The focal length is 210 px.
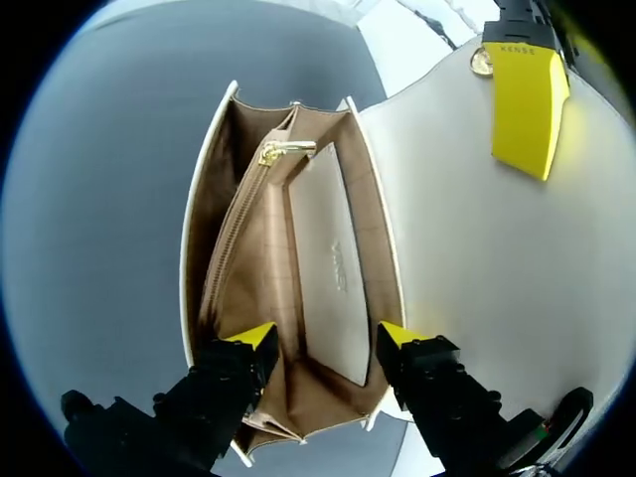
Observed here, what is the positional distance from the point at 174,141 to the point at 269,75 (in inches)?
6.02

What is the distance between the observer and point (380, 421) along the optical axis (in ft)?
0.820

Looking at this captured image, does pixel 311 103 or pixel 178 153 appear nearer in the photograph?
pixel 178 153

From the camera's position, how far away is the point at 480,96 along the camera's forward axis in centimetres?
5.1

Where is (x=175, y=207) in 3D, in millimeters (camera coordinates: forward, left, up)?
(147, 135, 35)

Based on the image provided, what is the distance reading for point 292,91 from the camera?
0.216m

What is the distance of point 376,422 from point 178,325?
1.048 ft

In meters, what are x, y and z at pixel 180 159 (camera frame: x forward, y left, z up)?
(0.149, 0.139, 0.082)

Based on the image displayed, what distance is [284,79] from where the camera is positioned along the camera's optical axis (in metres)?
0.210

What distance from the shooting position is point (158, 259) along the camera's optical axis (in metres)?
0.137

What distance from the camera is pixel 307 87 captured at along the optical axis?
0.228 metres

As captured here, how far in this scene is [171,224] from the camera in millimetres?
145

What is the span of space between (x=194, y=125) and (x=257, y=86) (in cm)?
9.5

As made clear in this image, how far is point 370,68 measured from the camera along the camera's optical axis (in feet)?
1.005

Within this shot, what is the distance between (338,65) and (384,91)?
0.104m

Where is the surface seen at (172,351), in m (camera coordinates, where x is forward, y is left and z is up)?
(0.132, 0.140, -0.094)

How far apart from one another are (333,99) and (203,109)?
178 millimetres

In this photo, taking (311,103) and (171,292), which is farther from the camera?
(311,103)

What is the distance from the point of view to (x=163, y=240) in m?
0.140

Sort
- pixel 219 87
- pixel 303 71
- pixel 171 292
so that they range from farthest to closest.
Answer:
pixel 303 71
pixel 219 87
pixel 171 292

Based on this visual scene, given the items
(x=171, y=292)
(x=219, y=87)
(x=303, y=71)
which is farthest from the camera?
(x=303, y=71)
